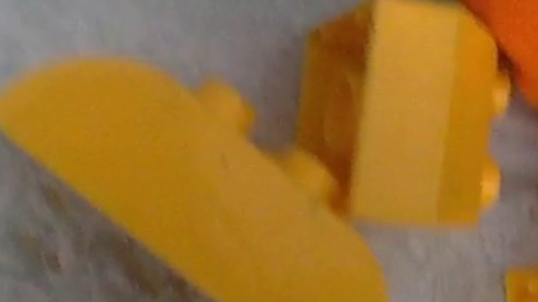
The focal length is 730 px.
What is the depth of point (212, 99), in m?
0.097
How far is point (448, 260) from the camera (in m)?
0.136
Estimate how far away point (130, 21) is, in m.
0.124
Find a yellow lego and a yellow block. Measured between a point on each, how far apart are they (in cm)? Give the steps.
Yellow lego: at (403, 82), depth ≈ 10.0 cm
Yellow block: at (160, 156), depth ≈ 9.3 cm
Difference in the image plane ≈ 3.4 cm
Depth difference = 10.0 - 9.3 = 0.7 cm
Distance = sqrt(difference in the image plane^2 + depth difference^2) = sqrt(3.4^2 + 0.7^2) = 3.5 cm
